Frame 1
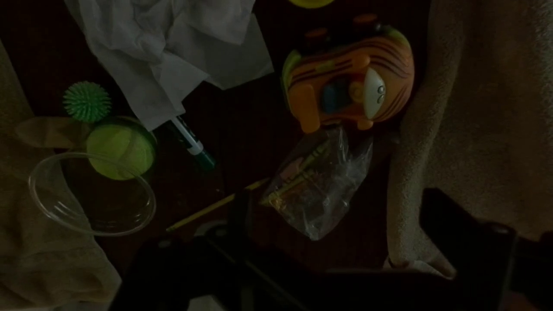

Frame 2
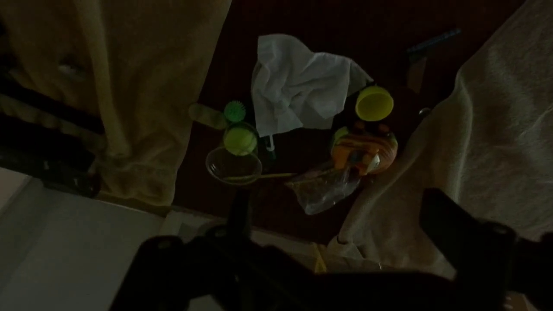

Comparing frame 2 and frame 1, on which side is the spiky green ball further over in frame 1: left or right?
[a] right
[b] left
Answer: b
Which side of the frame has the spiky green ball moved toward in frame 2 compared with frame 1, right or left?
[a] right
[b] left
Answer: a
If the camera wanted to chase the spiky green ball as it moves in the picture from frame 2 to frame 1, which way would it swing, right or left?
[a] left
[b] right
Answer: a
